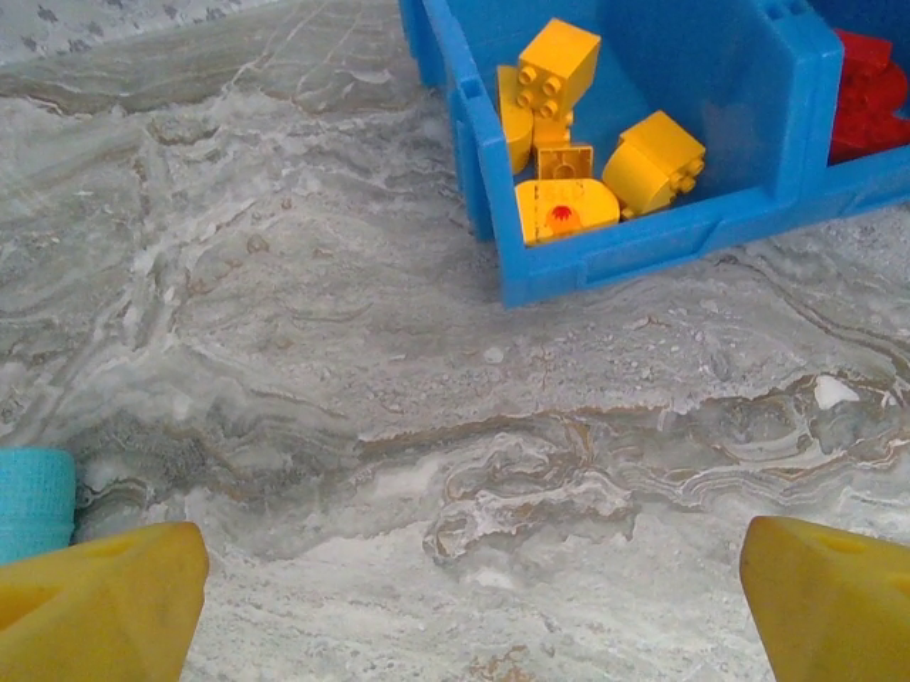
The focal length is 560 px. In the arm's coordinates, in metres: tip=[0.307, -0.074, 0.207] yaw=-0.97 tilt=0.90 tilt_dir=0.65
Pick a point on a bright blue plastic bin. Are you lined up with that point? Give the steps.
Bright blue plastic bin: at (744, 71)
Where the gripper would land if lowered straight down: (495, 591)
Offset right in the image ≈ 0.127 m
Offset up in the image ≈ 0.227 m
Image right, in the arm's axes = (cos(yaw), sin(yaw)) = (cos(-0.97), sin(-0.97)) = (0.565, -0.825)
Image up, in the arm's axes = (-sin(yaw), cos(yaw)) = (0.825, 0.565)
Move = offset right × image right + offset up × image up = 0.127 × (0.565, -0.825) + 0.227 × (0.825, 0.565) = (0.259, 0.023) m
Goal = tip + move = (0.307, -0.074) + (0.259, 0.023) = (0.566, -0.051) m
Distance to move = √(0.259² + 0.023²) = 0.260 m
Lined up (within 0.02 m)? 0.260 ≥ 0.02, so no
